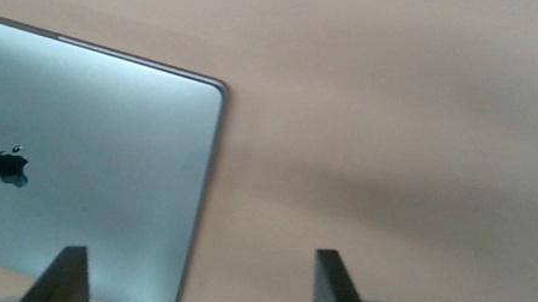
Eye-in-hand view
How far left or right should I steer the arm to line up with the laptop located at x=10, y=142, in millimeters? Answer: Left by 162 mm
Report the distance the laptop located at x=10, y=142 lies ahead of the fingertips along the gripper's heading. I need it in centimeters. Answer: 19.6 cm
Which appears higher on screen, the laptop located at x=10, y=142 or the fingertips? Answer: The laptop located at x=10, y=142
